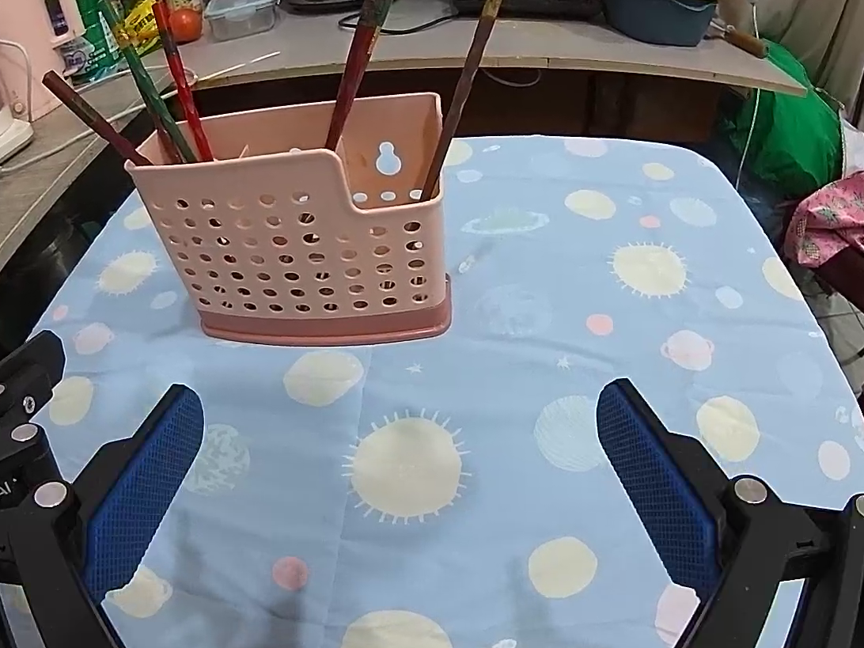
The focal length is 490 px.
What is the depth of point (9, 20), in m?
0.510
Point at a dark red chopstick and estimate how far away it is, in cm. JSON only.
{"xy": [378, 1], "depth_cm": 24.0}
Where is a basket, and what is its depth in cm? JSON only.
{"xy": [289, 244], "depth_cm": 28.0}
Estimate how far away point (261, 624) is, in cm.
19.2
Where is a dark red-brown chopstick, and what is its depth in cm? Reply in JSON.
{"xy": [52, 80], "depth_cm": 19.6}
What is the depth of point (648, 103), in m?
0.794
